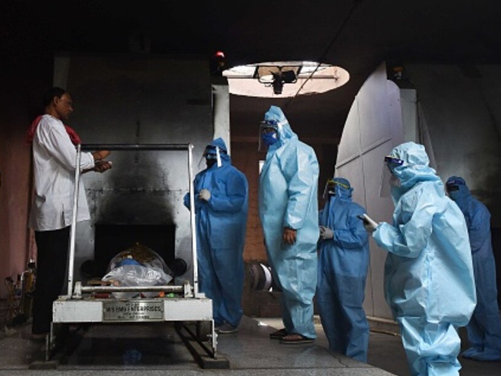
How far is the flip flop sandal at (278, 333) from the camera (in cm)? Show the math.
Endpoints: (269, 337), (287, 332)
True span ≈ 12.1 cm
Span in the image = √((287 − 269)² + (337 − 332)²) = 19 px
Focal length ≈ 550 px
Distance = focal length × true span ÷ span in the image = 550 × 12.1 ÷ 19 = 350.3 cm
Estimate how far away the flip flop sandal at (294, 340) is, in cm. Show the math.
Endpoints: (279, 339), (314, 339)
True span ≈ 21.5 cm
Span in the image = 314 − 279 = 35 px
Distance = focal length × true span ÷ span in the image = 550 × 21.5 ÷ 35 = 337.9 cm
